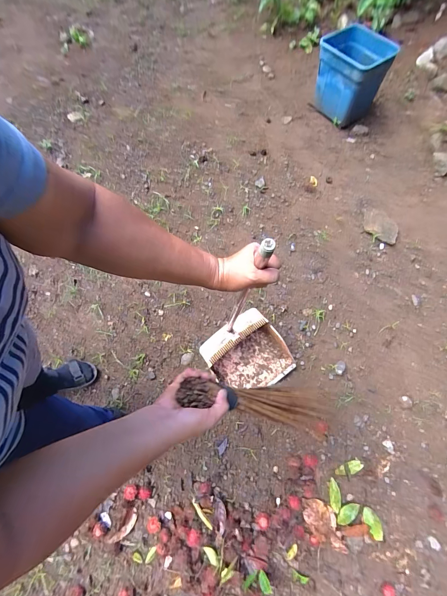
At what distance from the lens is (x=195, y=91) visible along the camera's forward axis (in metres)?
1.705

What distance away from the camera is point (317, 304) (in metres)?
1.218

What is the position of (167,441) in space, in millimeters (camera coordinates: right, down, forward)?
(-72, 186, 404)

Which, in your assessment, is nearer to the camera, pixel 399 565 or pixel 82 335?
pixel 399 565

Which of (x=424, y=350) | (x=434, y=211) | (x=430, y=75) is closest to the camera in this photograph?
(x=424, y=350)

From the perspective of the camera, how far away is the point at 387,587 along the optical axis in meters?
0.908

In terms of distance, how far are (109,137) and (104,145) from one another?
0.052 metres

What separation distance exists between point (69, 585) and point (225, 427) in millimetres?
644

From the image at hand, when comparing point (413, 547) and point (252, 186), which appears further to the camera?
point (252, 186)

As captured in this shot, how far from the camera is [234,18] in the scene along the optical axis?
197.0cm

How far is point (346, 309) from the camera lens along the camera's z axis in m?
1.212

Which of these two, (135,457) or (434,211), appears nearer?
(135,457)

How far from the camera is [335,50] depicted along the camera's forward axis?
4.212 feet

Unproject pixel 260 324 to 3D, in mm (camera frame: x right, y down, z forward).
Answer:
(124, 87, 1041)

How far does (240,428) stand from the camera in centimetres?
107.4

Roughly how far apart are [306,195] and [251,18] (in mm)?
1408

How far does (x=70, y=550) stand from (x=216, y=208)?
133.4 centimetres

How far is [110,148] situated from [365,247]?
1363mm

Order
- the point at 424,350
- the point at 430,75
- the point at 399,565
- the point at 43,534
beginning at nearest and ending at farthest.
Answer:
the point at 43,534, the point at 399,565, the point at 424,350, the point at 430,75

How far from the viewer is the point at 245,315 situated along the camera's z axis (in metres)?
1.024

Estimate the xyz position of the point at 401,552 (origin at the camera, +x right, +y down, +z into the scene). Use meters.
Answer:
(0.532, 0.762, 0.932)

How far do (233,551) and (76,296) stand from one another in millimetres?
1061

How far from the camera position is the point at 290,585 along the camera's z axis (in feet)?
2.947
